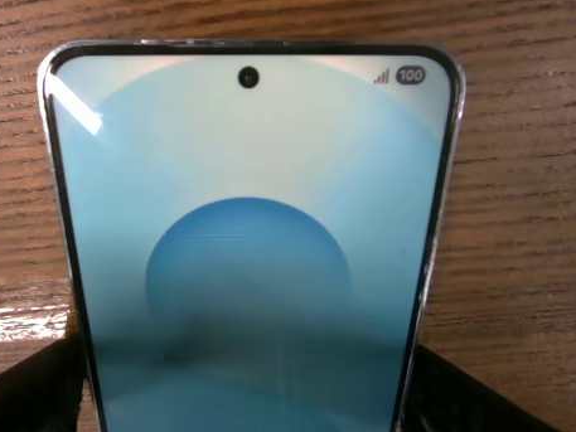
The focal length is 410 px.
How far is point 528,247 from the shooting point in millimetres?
93

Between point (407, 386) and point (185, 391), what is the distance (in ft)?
0.160

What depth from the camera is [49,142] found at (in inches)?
2.60

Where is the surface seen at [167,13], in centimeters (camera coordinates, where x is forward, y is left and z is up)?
(6.9, 2.1, 3.5)

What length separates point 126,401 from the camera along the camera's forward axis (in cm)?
8.6

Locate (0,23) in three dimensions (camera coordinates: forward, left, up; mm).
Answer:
(67, 50, 34)

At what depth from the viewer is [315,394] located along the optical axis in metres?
0.089

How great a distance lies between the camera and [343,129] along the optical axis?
2.76 inches

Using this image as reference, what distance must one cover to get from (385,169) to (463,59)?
0.026m

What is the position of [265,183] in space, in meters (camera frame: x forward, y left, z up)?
(0.072, 0.004, 0.006)

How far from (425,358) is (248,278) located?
0.042 metres

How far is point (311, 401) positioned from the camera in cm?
9.0

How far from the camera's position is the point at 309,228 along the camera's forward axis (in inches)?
2.96

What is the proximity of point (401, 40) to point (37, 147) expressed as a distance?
0.071 m

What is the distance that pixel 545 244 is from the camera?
93 mm

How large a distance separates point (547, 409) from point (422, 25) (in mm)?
100

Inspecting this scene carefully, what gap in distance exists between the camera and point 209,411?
8.9 cm

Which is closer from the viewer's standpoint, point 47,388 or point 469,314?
point 47,388

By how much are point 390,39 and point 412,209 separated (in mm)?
31

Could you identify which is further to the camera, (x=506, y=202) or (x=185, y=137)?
(x=506, y=202)

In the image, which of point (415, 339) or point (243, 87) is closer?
point (243, 87)
